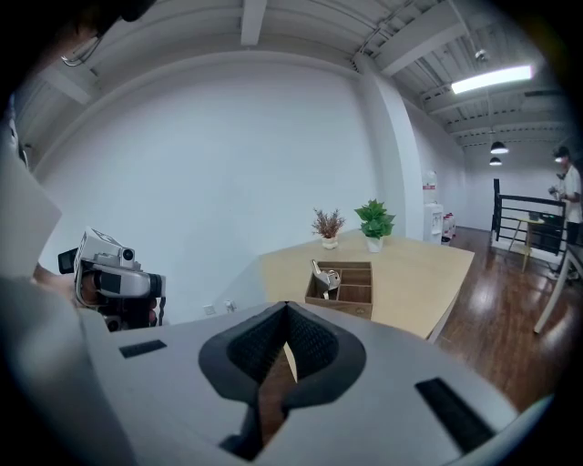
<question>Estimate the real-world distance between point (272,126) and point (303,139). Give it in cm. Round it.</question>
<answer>27 cm</answer>
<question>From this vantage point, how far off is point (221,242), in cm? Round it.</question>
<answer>96 cm</answer>
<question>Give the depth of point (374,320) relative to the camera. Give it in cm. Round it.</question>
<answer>31 cm</answer>
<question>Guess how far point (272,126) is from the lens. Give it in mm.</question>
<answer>924 mm</answer>
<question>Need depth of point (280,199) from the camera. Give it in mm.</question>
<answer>1040 mm</answer>
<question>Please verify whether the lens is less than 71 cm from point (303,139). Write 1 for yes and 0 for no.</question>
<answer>0</answer>
